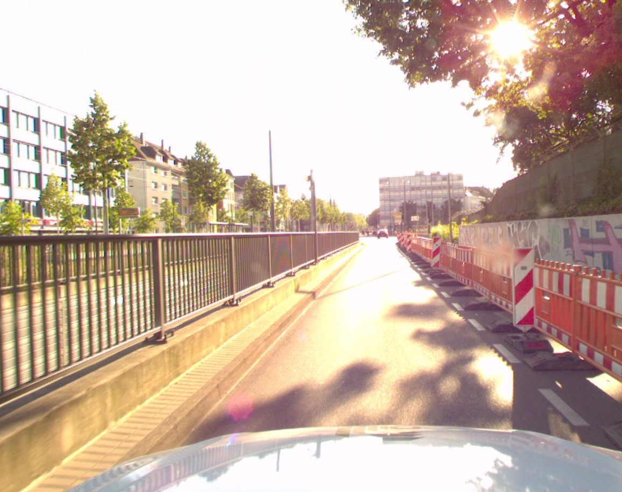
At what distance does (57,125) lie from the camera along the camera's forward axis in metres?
70.8

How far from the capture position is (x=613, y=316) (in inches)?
185

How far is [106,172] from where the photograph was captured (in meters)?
17.2

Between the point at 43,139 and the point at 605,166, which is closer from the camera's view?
the point at 605,166

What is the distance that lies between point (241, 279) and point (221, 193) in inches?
784

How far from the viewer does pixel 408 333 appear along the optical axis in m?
7.66

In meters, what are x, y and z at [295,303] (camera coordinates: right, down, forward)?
(-0.24, 1.06, 10.00)

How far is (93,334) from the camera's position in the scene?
404 centimetres

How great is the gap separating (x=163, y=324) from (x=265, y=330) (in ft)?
7.84

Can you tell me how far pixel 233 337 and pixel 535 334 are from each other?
12.9 ft

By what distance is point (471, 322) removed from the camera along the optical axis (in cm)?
825

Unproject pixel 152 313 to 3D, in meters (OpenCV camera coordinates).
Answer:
(-1.44, 0.61, 5.07)

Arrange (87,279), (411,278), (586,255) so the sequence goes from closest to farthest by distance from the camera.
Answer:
(87,279)
(586,255)
(411,278)

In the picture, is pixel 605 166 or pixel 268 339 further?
pixel 605 166

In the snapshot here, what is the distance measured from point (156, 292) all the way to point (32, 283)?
170 centimetres

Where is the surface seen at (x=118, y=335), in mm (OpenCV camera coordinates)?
(-1527, 707, 4465)

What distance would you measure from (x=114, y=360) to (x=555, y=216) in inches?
518

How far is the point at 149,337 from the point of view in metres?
5.10

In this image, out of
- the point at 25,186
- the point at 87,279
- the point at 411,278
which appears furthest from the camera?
the point at 25,186

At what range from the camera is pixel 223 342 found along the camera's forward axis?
6.51 metres

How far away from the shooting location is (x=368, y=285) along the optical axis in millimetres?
14286

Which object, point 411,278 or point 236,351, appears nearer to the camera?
point 236,351

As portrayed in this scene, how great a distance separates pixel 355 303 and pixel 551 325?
4.88 meters
